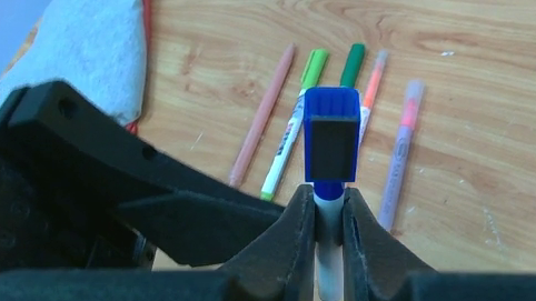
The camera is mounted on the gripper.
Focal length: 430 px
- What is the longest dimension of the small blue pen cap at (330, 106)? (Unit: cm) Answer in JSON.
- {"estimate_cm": 2.4}
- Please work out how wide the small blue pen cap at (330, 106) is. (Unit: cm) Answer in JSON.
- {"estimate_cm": 1.2}
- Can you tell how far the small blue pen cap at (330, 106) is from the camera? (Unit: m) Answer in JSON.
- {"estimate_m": 0.102}
